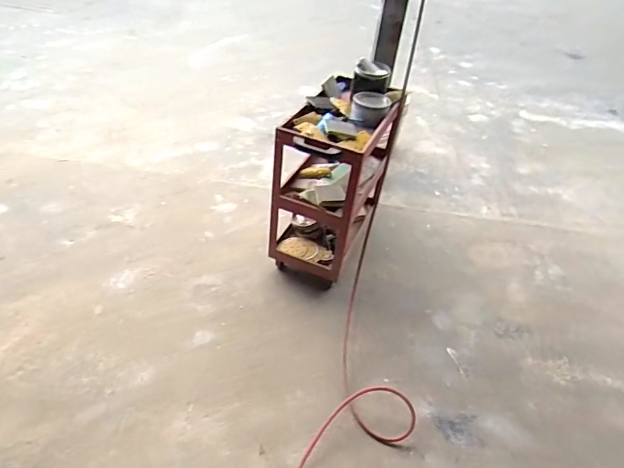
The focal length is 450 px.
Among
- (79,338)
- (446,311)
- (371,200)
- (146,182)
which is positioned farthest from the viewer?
(146,182)

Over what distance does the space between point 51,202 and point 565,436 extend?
7.957ft

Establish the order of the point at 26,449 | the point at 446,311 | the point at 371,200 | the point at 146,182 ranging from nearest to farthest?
1. the point at 26,449
2. the point at 446,311
3. the point at 371,200
4. the point at 146,182

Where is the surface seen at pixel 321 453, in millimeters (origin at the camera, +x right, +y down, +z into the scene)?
(30, 707, 1420)

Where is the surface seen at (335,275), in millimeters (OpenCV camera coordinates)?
(94, 172, 1856)

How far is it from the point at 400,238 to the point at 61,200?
171.6 centimetres

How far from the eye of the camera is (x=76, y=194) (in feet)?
7.404

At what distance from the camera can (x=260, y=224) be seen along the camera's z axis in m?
2.200

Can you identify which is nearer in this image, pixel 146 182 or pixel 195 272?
pixel 195 272

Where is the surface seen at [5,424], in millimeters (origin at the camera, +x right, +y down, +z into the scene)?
(-1005, 626, 1382)

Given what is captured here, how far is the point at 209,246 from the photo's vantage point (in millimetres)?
2069

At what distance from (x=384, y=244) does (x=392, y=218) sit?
0.132 metres

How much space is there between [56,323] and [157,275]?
432 mm

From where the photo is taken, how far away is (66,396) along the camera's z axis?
4.821 feet

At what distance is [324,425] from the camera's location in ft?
4.856

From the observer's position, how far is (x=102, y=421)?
143.2cm

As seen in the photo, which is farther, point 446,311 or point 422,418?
point 446,311

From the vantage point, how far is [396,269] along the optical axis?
2.187 metres

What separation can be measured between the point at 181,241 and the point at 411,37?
129.9cm

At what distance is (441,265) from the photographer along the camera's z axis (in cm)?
211.8

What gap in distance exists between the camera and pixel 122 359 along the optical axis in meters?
1.592

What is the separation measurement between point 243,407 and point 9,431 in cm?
76.3

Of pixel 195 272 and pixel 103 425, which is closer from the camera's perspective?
pixel 103 425
